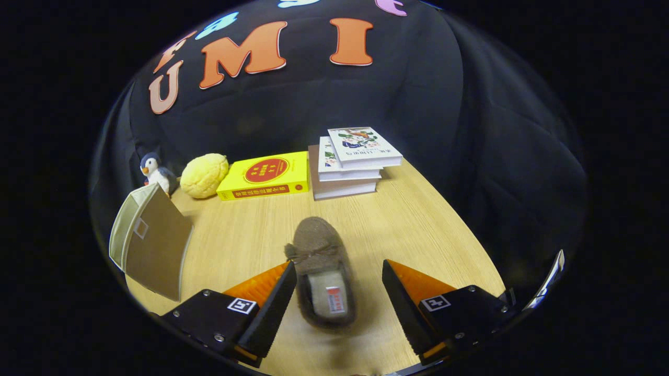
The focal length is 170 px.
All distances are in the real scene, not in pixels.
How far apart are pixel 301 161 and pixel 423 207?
14.61 inches

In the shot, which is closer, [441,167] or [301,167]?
[301,167]

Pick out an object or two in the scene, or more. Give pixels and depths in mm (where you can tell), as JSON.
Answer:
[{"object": "toy penguin", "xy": [154, 171]}, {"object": "beige storage box", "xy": [149, 243]}, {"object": "counter", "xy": [418, 230], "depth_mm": 322}, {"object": "yellow plush", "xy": [203, 174], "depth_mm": 369}, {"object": "yellow book", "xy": [264, 176], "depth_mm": 445}, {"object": "brown slipper", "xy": [321, 271], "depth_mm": 204}]

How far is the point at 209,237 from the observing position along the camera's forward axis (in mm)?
310

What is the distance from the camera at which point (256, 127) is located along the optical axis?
56.3 cm

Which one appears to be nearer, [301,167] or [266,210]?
[266,210]

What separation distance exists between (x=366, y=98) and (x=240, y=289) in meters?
0.715

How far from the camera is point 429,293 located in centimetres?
7.8

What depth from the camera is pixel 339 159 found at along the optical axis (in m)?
0.393

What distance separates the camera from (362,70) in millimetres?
473

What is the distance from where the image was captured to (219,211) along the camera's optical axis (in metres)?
0.386

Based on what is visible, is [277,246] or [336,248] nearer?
[336,248]

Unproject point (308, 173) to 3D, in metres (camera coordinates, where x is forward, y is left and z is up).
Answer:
(0.477, 0.089, 0.068)

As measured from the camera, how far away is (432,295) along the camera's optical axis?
75 mm

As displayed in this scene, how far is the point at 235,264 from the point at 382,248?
28.4cm

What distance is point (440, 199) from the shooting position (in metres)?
0.395

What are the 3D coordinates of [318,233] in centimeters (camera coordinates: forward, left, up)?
(26.3, 3.4, -7.0)

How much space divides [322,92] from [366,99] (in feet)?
0.568
